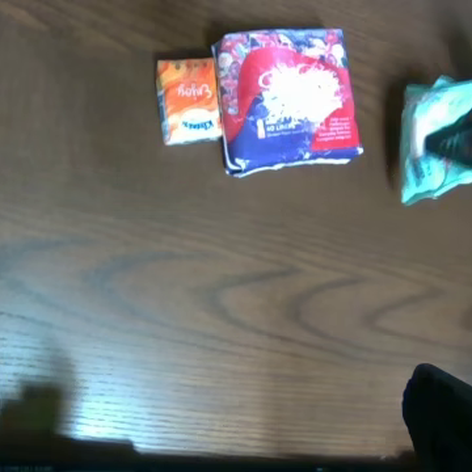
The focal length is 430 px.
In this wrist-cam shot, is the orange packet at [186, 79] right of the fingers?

no

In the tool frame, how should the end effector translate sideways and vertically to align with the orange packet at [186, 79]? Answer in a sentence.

To line the gripper up with the orange packet at [186, 79] in its own frame, it should move 0.4in to the left and 1.2in up.

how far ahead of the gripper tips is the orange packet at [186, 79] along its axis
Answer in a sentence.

Moving straight along its axis, the tool tip reaches the level of the orange packet at [186, 79] after 13.5in.

